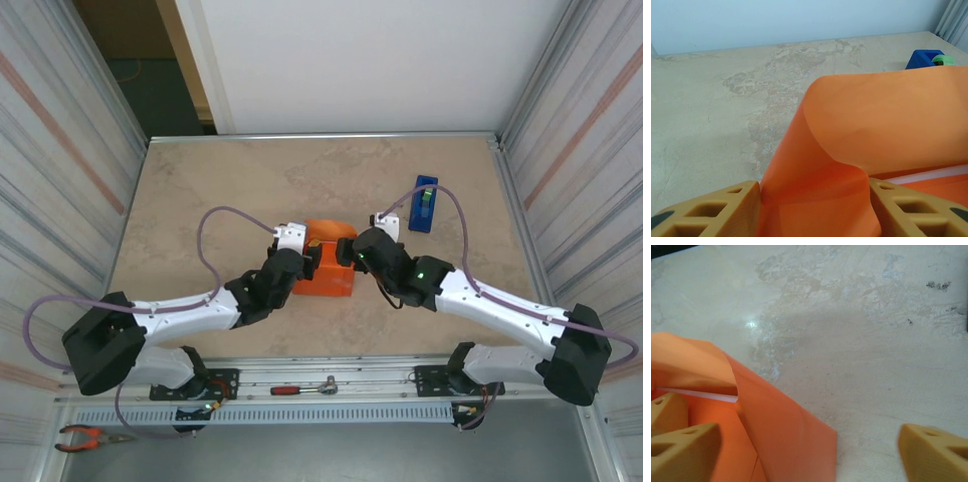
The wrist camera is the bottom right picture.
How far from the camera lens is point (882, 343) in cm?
28.1

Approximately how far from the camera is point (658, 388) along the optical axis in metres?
0.16

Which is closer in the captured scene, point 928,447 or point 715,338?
point 928,447

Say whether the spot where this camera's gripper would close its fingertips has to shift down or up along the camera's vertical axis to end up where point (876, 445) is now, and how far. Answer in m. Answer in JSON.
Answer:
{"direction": "down", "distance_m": 0.067}

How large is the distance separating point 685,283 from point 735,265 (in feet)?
0.51

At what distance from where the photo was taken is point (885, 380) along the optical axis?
0.26 meters

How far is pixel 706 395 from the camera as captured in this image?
15.0 cm

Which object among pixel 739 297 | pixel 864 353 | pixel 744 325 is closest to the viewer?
pixel 864 353

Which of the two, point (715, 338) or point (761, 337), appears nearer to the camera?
point (761, 337)

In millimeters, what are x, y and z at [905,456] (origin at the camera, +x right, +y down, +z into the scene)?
(45, 44, 89)

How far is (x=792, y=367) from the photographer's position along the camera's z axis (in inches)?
12.23

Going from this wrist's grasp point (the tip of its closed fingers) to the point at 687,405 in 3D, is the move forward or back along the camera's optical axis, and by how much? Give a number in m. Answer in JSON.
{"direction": "forward", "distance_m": 0.054}

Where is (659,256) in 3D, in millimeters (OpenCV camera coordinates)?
(-484, -346, 630)

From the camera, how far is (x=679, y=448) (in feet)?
0.22

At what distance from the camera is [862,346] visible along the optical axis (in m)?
0.29

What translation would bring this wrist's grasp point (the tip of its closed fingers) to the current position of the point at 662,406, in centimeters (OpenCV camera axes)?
(-9.2, -0.6, 2.7)

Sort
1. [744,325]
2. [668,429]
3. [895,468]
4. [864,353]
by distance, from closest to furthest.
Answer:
[668,429]
[895,468]
[864,353]
[744,325]

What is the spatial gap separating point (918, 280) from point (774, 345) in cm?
25.4

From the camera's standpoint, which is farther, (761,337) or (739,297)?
(739,297)

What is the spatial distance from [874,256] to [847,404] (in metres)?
0.27

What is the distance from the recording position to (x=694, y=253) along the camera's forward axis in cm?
56.2

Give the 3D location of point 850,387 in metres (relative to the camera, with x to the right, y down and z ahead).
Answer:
(0.059, 0.035, 0.270)

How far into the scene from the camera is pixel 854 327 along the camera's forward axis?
30.5 centimetres

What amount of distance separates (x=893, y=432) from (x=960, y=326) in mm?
169

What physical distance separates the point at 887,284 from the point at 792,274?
0.618ft

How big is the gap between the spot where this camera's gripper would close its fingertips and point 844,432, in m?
0.17

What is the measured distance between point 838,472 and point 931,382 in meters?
0.16
